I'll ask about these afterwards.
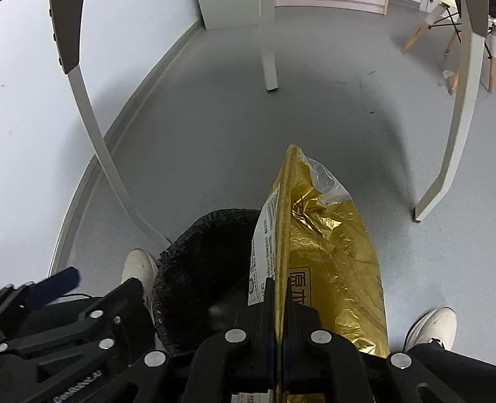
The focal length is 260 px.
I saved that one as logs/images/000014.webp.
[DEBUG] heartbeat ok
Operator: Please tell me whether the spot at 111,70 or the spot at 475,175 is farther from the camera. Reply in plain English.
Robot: The spot at 111,70 is the more distant one.
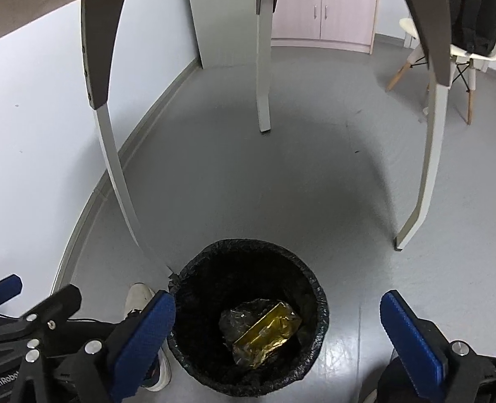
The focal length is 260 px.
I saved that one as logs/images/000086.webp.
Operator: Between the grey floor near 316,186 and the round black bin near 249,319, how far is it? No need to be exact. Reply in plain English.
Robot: roughly 47 cm
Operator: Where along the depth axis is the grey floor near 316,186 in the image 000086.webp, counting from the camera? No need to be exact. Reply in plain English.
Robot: Its depth is about 81 cm.
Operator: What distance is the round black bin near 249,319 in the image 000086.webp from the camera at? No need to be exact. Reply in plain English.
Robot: Roughly 53 cm.
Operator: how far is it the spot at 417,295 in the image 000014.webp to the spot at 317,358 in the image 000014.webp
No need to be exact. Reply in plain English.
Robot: I get 57 cm.
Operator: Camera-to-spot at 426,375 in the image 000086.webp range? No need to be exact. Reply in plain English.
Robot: 5 cm from the camera.
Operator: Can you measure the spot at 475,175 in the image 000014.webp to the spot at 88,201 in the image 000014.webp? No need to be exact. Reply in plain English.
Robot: Looks like 134 cm.
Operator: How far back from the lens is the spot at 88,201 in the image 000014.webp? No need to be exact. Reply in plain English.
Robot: Around 81 cm.
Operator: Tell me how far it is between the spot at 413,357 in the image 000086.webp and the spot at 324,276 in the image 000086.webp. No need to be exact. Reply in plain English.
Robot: Straight line: 59 cm.
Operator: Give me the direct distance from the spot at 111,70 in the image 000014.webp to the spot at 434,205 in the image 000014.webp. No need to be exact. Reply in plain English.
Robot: Close to 118 cm.
